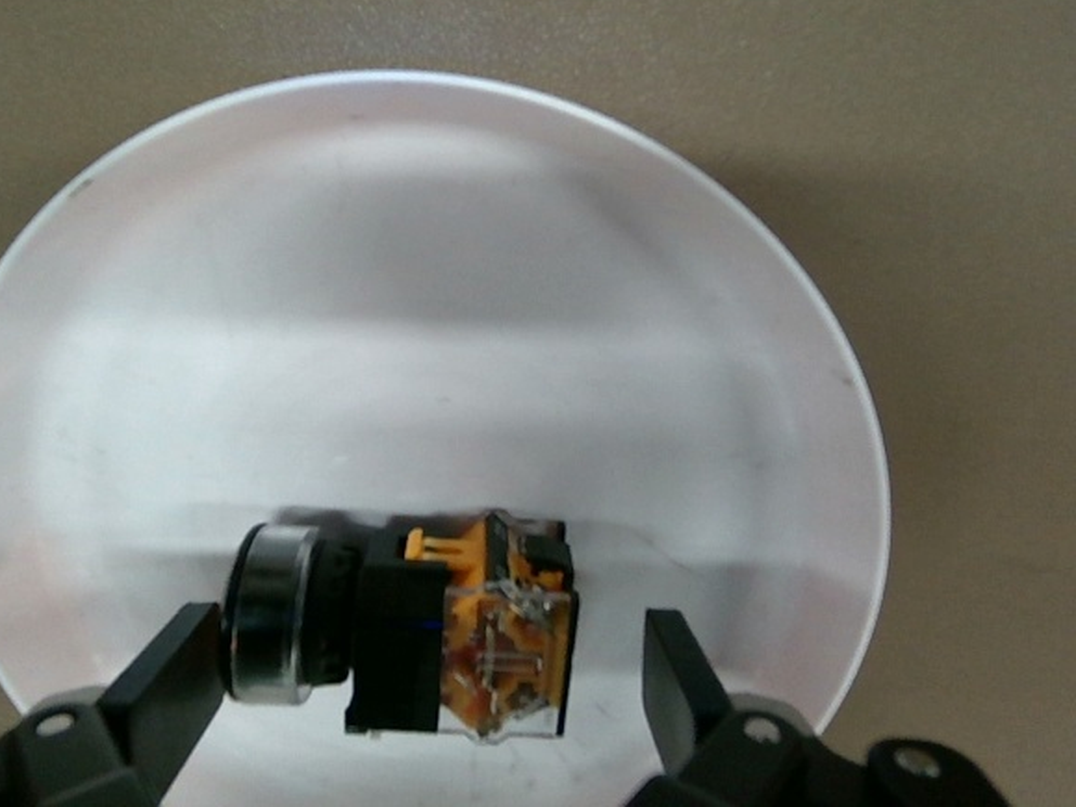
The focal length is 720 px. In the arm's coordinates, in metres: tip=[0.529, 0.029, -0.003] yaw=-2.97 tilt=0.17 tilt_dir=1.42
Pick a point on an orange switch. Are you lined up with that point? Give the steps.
Orange switch: pixel (410, 622)
Spot straight below the gripper: (439, 626)
Error right in the image ≈ -0.002 m
Error up in the image ≈ 0.019 m
Image right, in the arm's axes = (cos(yaw), sin(yaw)) = (cos(-2.97), sin(-2.97)) = (-0.985, -0.171)
Image up, in the arm's axes = (-sin(yaw), cos(yaw)) = (0.171, -0.985)
Move = error right * image right + error up * image up = -0.002 * (-0.985, -0.171) + 0.019 * (0.171, -0.985) = (0.005, -0.018) m
Target = tip + move = (0.529, 0.029) + (0.005, -0.018) = (0.534, 0.011) m
Distance to move = sqrt(0.005^2 + (-0.018)^2) = 0.019 m
Lined up (within 0.02 m)? 0.019 < 0.02, so yes
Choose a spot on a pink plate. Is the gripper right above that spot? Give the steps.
Pink plate: pixel (410, 271)
Spot straight below the gripper: (439, 626)
Error right in the image ≈ -0.002 m
Error up in the image ≈ 0.082 m
Image right, in the arm's axes = (cos(yaw), sin(yaw)) = (cos(-2.97), sin(-2.97)) = (-0.985, -0.171)
Image up, in the arm's axes = (-sin(yaw), cos(yaw)) = (0.171, -0.985)
Move = error right * image right + error up * image up = -0.002 * (-0.985, -0.171) + 0.082 * (0.171, -0.985) = (0.016, -0.080) m
Target = tip + move = (0.529, 0.029) + (0.016, -0.080) = (0.545, -0.051) m
Distance to move = sqrt(0.016^2 + (-0.080)^2) = 0.082 m
Lined up (within 0.02 m)? 0.082 >= 0.02, so no
